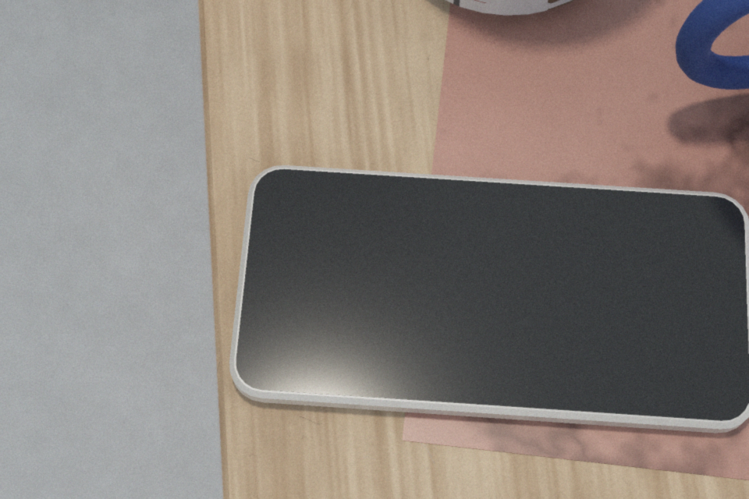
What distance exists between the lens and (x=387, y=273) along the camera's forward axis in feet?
1.27

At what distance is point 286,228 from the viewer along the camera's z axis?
0.39 m

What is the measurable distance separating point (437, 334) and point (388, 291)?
0.062 ft

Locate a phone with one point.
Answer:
[494, 299]

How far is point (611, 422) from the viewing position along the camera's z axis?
37.4 centimetres

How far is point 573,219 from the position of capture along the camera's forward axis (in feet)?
1.29

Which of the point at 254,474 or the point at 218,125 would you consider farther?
the point at 218,125

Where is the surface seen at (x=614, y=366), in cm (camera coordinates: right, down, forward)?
(6.8, 3.3, 37.7)

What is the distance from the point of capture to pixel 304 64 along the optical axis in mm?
420

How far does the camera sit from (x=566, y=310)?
382 millimetres

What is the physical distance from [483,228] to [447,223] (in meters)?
0.01

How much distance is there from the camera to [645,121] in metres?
0.41

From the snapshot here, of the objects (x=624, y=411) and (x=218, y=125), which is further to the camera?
(x=218, y=125)

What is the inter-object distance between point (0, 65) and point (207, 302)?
0.30 meters

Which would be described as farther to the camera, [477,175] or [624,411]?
[477,175]

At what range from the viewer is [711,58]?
0.38m

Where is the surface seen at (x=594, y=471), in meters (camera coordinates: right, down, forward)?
(0.062, 0.063, 0.375)

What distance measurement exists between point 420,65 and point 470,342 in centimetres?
9.5
